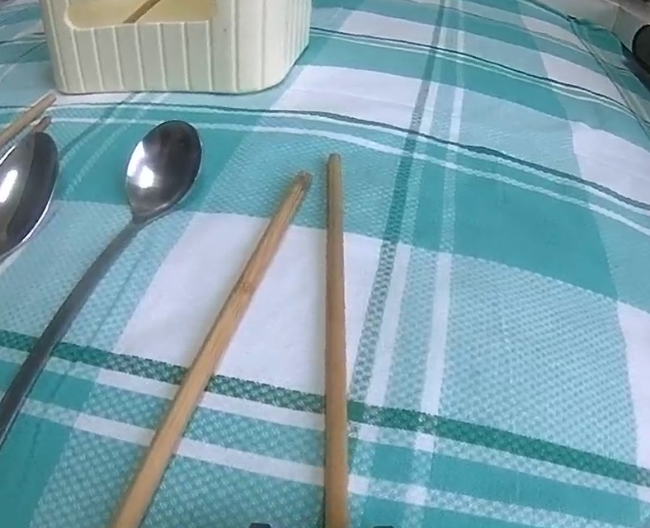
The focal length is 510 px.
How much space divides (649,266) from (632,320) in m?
0.048

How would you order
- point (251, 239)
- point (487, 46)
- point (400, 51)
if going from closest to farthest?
1. point (251, 239)
2. point (400, 51)
3. point (487, 46)

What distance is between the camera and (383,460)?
0.131m

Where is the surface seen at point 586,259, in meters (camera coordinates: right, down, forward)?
(0.115, -0.008, 0.206)

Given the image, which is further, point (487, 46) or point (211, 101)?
point (487, 46)

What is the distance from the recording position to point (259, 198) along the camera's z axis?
0.701 ft

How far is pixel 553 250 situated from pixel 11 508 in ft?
0.734

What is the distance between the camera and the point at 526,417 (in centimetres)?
14.4

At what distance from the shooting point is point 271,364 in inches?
6.00

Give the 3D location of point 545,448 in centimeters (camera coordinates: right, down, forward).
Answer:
(6.8, 5.3, 13.7)

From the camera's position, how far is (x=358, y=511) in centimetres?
12.0

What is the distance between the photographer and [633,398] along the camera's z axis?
15.3 centimetres

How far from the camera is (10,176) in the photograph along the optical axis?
7.61 inches

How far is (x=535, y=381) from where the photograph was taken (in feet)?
0.507

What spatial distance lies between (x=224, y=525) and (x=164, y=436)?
31mm

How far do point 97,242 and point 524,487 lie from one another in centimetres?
17.7

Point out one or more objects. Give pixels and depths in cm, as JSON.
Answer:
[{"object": "checked cloth", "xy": [575, 371], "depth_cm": 15.9}, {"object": "cream holder", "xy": [171, 32], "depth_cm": 26.5}]

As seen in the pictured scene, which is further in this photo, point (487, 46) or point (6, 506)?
point (487, 46)
